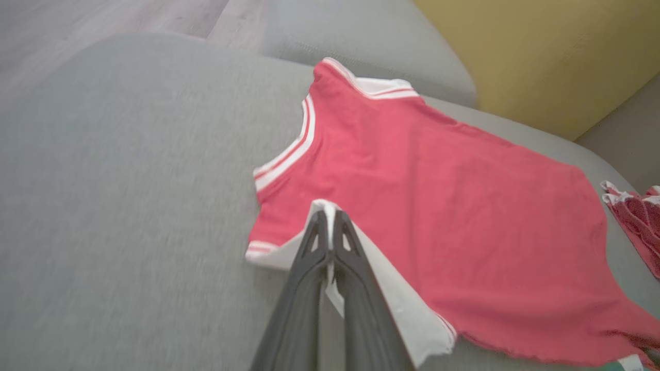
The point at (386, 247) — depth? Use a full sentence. The depth of the point at (386, 247) is 21.4 centimeters.
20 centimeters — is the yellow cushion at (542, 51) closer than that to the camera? no
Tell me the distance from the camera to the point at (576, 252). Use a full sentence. The camera sees the point at (576, 252) at a depth of 28.6 centimeters.
